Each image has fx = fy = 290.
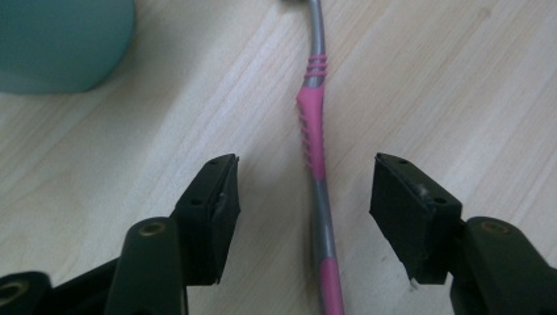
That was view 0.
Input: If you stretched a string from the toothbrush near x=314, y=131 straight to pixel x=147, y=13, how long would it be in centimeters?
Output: about 8.7 centimeters
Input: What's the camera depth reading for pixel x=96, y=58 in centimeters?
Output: about 10.4 centimeters
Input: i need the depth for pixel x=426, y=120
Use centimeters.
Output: about 12.9 centimeters
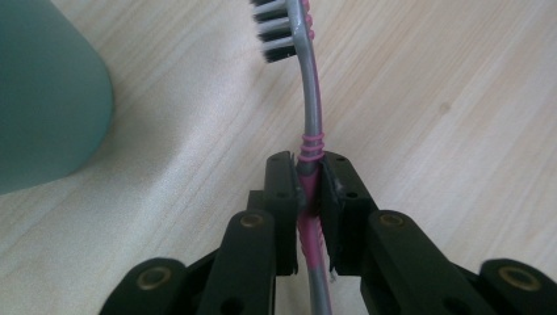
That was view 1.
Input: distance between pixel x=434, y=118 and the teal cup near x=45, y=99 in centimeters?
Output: about 15.7 centimeters
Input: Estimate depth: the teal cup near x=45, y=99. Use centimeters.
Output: about 7.4 centimeters
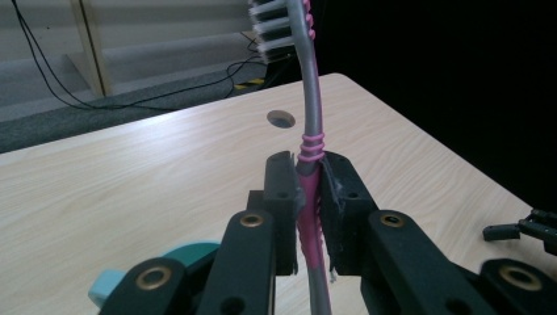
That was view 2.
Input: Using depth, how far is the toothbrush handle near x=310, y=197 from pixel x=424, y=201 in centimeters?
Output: about 38.3 centimeters
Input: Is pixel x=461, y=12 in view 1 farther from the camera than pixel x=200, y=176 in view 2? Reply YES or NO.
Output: NO
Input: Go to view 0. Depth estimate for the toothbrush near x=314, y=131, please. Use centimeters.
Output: about 11.5 centimeters
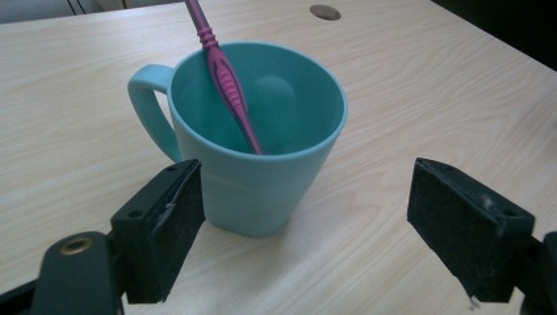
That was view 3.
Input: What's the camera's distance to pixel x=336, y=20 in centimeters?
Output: about 42.3 centimeters
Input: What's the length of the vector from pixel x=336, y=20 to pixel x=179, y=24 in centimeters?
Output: about 22.6 centimeters
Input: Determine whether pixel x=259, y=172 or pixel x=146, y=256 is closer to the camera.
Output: pixel x=146, y=256
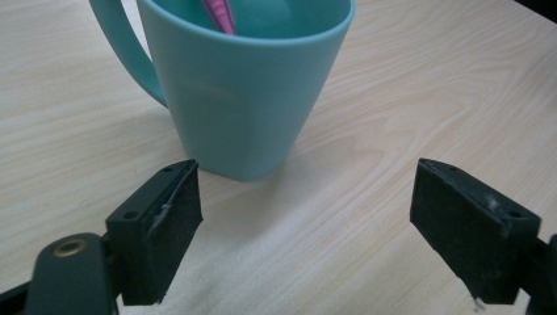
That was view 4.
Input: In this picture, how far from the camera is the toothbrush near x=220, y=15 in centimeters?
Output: about 14.0 centimeters
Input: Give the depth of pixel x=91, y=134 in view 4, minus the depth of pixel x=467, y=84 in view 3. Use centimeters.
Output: -19.3 centimeters
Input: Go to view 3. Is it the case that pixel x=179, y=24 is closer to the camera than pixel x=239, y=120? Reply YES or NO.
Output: NO
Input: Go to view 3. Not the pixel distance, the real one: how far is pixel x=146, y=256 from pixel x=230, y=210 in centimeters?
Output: about 9.9 centimeters
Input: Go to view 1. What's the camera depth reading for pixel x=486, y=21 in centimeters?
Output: about 15.1 centimeters
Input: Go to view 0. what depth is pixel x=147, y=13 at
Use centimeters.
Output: about 12.1 centimeters
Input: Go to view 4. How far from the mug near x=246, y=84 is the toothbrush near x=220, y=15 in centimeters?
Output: about 5.9 centimeters
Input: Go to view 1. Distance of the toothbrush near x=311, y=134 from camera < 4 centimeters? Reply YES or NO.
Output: NO
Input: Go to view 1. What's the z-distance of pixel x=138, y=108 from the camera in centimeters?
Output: about 12.3 centimeters
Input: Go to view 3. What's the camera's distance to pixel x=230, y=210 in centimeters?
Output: about 16.3 centimeters
